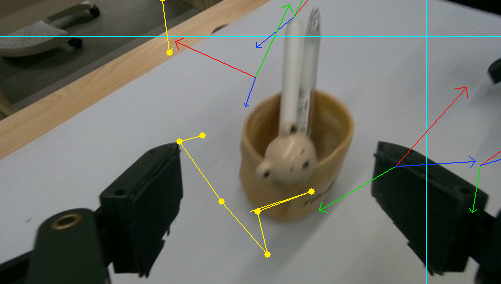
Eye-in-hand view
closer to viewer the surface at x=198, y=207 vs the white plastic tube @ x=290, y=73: white plastic tube @ x=290, y=73
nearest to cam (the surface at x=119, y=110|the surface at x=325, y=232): surface at x=325, y=232
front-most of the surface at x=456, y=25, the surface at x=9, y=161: surface at x=9, y=161
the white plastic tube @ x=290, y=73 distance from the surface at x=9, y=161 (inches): 12
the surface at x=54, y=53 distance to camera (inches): 59
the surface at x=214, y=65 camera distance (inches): 13
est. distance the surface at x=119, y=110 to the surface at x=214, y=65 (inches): 5
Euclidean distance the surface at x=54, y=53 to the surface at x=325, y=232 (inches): 73
